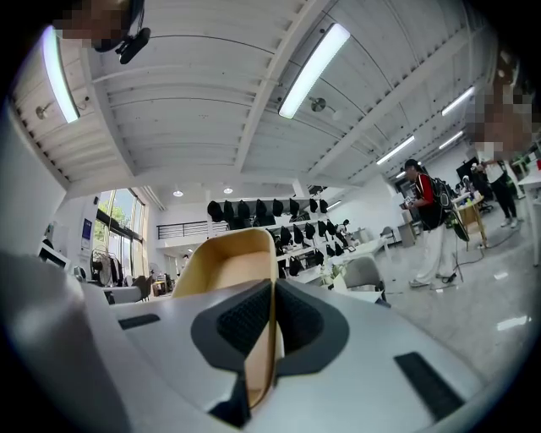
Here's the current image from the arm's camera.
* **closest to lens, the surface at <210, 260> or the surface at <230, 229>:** The surface at <210, 260>.
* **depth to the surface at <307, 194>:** 2.87 m.
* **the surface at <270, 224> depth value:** 1.87 m.
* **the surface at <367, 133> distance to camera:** 2.08 m.
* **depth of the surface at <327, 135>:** 2.12 m.
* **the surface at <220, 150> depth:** 1.93 m.
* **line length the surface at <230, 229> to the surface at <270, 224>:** 0.59 m.
